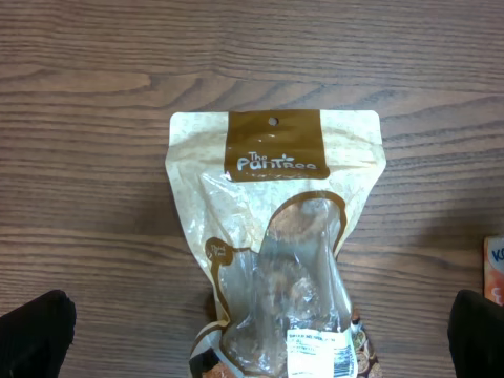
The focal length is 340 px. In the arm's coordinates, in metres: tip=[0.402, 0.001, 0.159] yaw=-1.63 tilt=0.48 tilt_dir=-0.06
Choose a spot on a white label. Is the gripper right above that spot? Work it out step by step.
White label: pixel (321, 353)
Going straight down, the gripper lands at: (252, 244)
Error right in the image ≈ 0.048 m
Error up in the image ≈ -0.073 m
Image right, in the arm's axes = (cos(yaw), sin(yaw)) = (cos(-1.63), sin(-1.63)) = (-0.059, -0.998)
Image up, in the arm's axes = (-sin(yaw), cos(yaw)) = (0.998, -0.059)
Move = error right · image right + error up · image up = 0.048 · (-0.059, -0.998) + (-0.073) · (0.998, -0.059) = (-0.076, -0.044) m
Target = tip + move = (0.402, 0.001) + (-0.076, -0.044) = (0.326, -0.043) m
Length of the move = √((-0.076)² + (-0.044)²) = 0.088 m
Lined up (within 0.02 m)? 0.088 ≥ 0.02, so no
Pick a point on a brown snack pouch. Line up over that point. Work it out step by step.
Brown snack pouch: pixel (275, 171)
Going straight down, the gripper lands at: (252, 244)
Error right in the image ≈ 0.015 m
Error up in the image ≈ 0.049 m
Image right, in the arm's axes = (cos(yaw), sin(yaw)) = (cos(-1.63), sin(-1.63)) = (-0.059, -0.998)
Image up, in the arm's axes = (-sin(yaw), cos(yaw)) = (0.998, -0.059)
Move = error right · image right + error up · image up = 0.015 · (-0.059, -0.998) + 0.049 · (0.998, -0.059) = (0.048, -0.018) m
Target = tip + move = (0.402, 0.001) + (0.048, -0.018) = (0.450, -0.017) m
Length of the move = √(0.048² + (-0.018)²) = 0.051 m
Lined up before moving (within 0.02 m)? 0.051 ≥ 0.02, so no
